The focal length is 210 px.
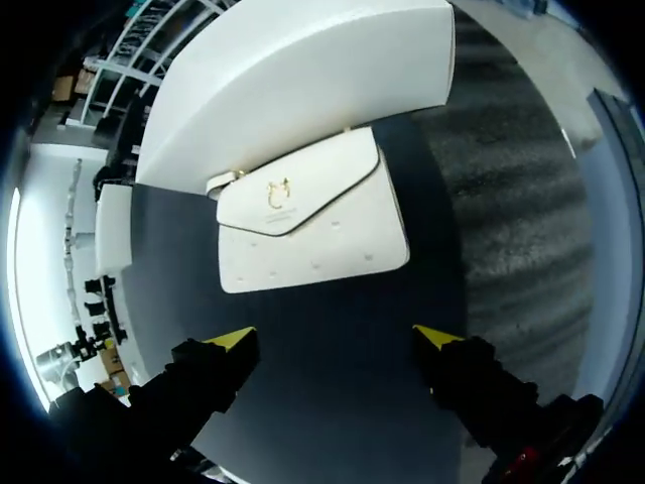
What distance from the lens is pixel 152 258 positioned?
42.9 centimetres

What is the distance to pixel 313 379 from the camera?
0.832ft

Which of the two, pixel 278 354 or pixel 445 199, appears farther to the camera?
pixel 278 354

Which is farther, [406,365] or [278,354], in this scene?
[278,354]

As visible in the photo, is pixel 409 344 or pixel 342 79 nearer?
pixel 342 79

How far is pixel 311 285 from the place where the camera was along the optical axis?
0.249m

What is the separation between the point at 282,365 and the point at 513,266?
32.0 cm

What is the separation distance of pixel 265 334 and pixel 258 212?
0.586 ft

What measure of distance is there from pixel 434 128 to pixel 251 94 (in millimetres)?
192

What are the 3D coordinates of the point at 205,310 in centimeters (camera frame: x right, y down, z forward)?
(-23.6, 10.9, 33.3)

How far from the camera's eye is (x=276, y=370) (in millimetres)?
276

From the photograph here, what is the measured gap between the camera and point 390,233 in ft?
0.504

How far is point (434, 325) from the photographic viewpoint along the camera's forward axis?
0.199 meters

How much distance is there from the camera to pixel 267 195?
0.195 m

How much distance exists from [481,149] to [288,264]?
0.772 feet

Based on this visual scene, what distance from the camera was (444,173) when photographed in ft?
0.626

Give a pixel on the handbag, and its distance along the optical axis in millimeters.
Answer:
(312,223), 177 millimeters

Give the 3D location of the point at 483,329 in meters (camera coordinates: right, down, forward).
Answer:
(0.162, 0.085, 0.178)
